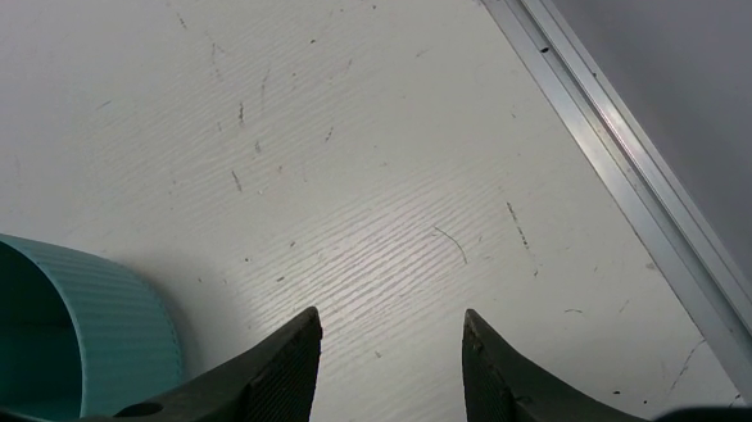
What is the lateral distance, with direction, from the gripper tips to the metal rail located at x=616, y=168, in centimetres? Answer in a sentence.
The TCP must translate sideways to align with the metal rail located at x=616, y=168, by 12.9 centimetres right.

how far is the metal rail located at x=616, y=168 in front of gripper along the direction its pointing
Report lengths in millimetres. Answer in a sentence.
Projected onto the approach axis, the distance from the fingertips to the metal rail located at x=616, y=168 comes to 156 millimetres.

